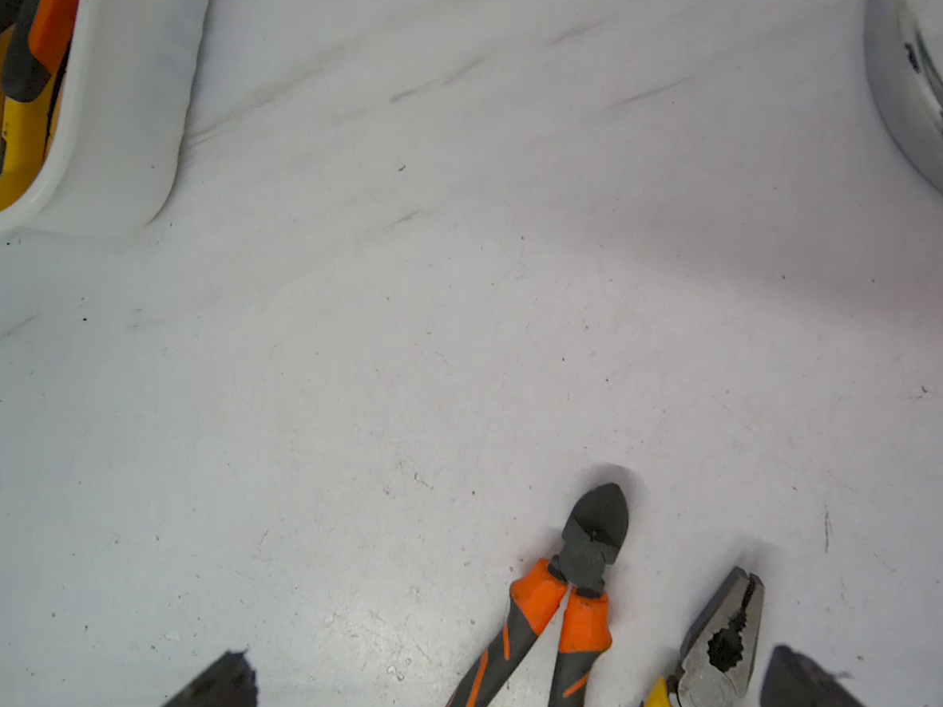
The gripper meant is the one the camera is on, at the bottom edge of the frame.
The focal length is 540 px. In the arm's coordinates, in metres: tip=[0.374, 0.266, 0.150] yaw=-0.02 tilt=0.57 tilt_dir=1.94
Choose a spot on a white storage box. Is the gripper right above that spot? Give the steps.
White storage box: at (101, 184)
Where the gripper would land: (588, 533)
Error right in the image ≈ -0.211 m
Error up in the image ≈ 0.137 m
Image right, in the arm's axes = (cos(yaw), sin(yaw)) = (cos(-0.02), sin(-0.02)) = (1.000, -0.020)
Image up, in the arm's axes = (-sin(yaw), cos(yaw)) = (0.020, 1.000)
Move = error right · image right + error up · image up = -0.211 · (1.000, -0.020) + 0.137 · (0.020, 1.000) = (-0.208, 0.141) m
New position = tip + move = (0.374, 0.266) + (-0.208, 0.141) = (0.166, 0.407) m
Length of the move = √((-0.208)² + 0.141²) = 0.251 m
Lined up (within 0.02 m)? 0.251 ≥ 0.02, so no
